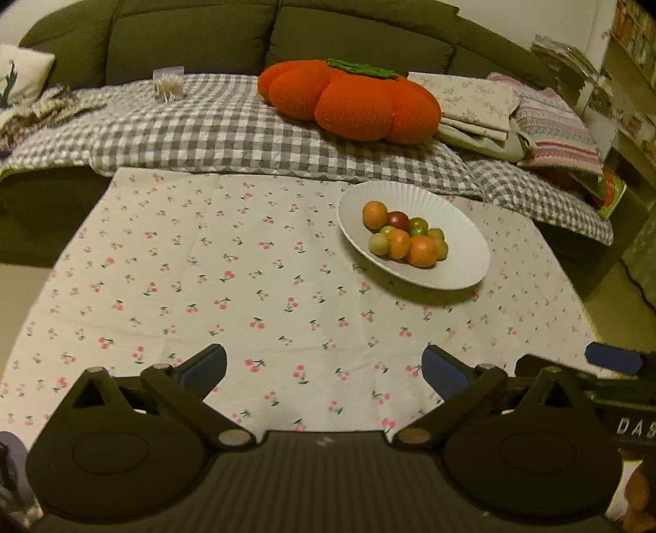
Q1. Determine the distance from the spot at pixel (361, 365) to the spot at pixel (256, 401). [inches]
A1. 4.0 in

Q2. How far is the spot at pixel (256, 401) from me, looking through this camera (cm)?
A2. 23.7 cm

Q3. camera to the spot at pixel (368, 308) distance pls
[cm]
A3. 32.5 cm

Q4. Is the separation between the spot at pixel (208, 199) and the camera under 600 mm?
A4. yes

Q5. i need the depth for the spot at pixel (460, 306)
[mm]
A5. 347 mm

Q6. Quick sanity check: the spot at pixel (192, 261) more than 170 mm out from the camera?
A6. yes

